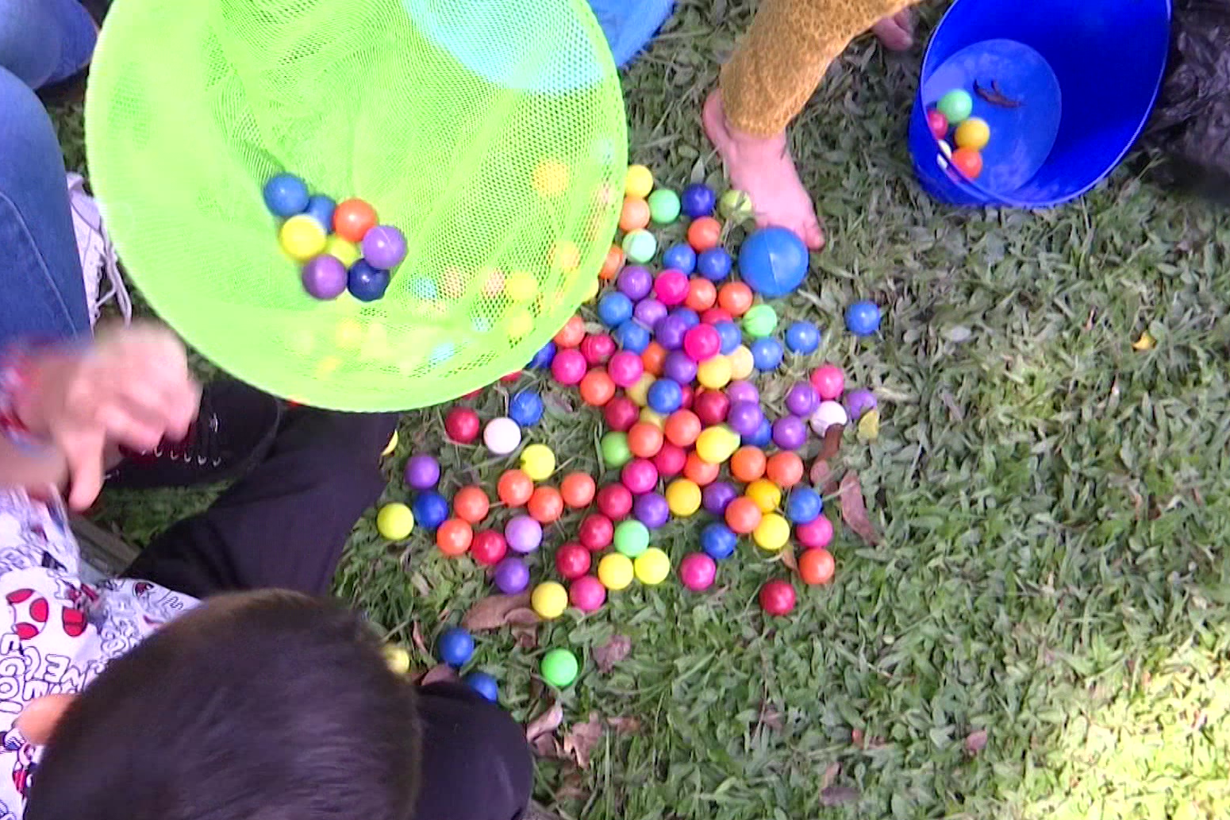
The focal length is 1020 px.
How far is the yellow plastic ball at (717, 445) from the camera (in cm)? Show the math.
Endpoints: (695, 444), (740, 444)
Physical size ≈ 7.6 cm
Size in the image = 740 − 695 = 45 px
Depth = focal length × physical size / size in the image = 1020 × 7.6 / 45 = 172.3 cm
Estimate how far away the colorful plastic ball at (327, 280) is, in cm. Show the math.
Endpoints: (301, 277), (348, 277)
Physical size ≈ 6.9 cm
Size in the image = 348 − 301 = 47 px
Depth = focal length × physical size / size in the image = 1020 × 6.9 / 47 = 149.7 cm
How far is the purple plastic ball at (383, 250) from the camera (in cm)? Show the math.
Endpoints: (360, 247), (407, 247)
Physical size ≈ 6.9 cm
Size in the image = 407 − 360 = 47 px
Depth = focal length × physical size / size in the image = 1020 × 6.9 / 47 = 149.7 cm
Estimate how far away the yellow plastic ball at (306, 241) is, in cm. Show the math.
Endpoints: (302, 213), (302, 263)
Physical size ≈ 7.4 cm
Size in the image = 263 − 213 = 50 px
Depth = focal length × physical size / size in the image = 1020 × 7.4 / 50 = 151.0 cm
